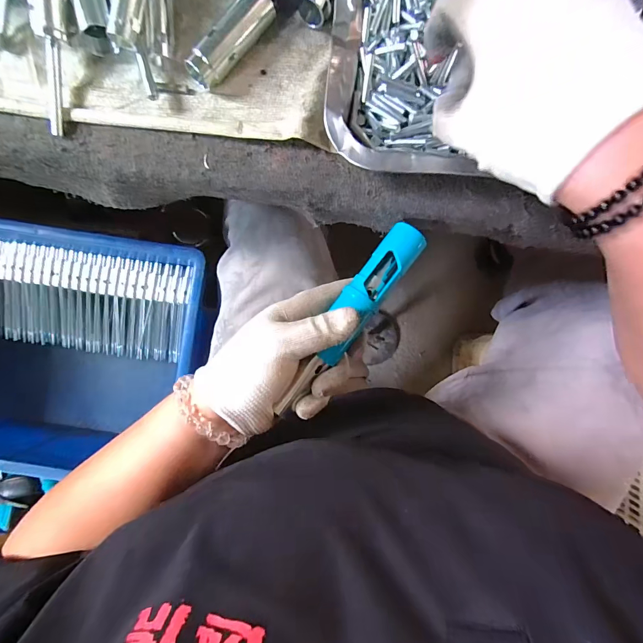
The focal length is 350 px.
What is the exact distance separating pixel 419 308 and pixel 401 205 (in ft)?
2.01

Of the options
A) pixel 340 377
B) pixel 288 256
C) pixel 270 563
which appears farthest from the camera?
pixel 288 256

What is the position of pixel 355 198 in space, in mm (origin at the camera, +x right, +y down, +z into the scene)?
(24, -90, 256)

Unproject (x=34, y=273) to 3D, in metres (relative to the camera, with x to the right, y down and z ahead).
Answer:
(-0.380, -0.065, 0.457)

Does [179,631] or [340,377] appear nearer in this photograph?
[179,631]

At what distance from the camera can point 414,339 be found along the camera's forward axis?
2.751 ft

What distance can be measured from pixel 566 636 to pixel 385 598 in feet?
0.23

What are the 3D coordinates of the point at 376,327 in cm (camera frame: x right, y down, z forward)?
(12.7, 1.3, 81.4)

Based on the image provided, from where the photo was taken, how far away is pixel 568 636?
0.14 meters

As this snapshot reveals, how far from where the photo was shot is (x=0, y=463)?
1.325 ft

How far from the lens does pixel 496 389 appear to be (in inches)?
17.41

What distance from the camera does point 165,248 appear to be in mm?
424

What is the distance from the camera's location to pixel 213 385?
0.800 feet

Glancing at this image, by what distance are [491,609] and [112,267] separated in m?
0.51

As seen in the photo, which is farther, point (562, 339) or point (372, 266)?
point (562, 339)

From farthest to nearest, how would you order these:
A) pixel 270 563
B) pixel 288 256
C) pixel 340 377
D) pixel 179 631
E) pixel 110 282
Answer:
pixel 110 282 → pixel 288 256 → pixel 340 377 → pixel 270 563 → pixel 179 631

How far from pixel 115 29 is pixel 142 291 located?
0.30 m

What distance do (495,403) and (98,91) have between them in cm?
49.1

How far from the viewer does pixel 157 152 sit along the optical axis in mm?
249

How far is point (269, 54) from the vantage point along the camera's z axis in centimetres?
25.6

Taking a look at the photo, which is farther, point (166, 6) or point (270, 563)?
point (166, 6)

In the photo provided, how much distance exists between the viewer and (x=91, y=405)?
53.3cm

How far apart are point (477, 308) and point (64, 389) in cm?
82.1
